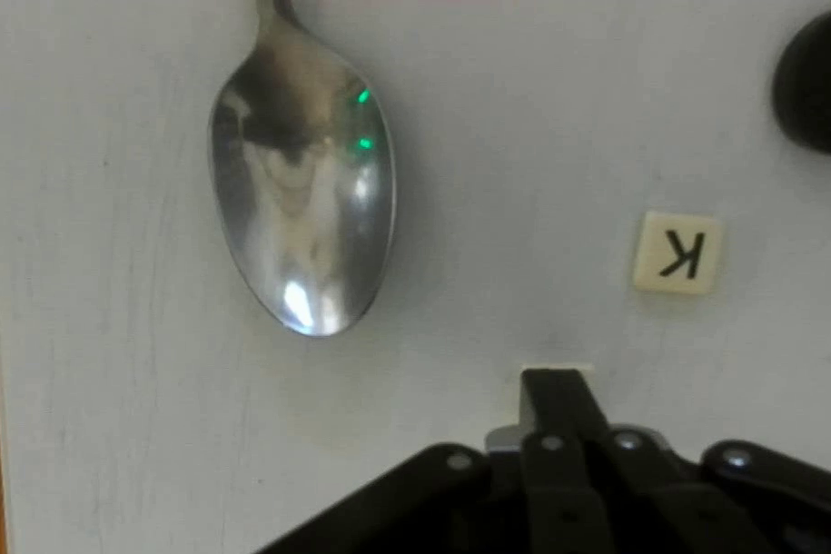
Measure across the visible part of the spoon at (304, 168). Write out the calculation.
Actual span ≈ 3.9 cm
Endpoints: (212, 168), (394, 168)
Apparent span = 394 - 212 = 182 px
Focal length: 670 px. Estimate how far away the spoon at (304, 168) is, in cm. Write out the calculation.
Distance = focal length * actual span / apparent span = 670 * 3.9 / 182 = 14.4 cm
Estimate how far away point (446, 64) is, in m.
0.148
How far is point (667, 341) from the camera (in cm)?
17.0
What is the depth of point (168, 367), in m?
0.173
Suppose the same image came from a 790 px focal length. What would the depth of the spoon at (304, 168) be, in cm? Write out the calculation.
Distance = focal length * actual span / apparent span = 790 * 3.9 / 182 = 16.9 cm
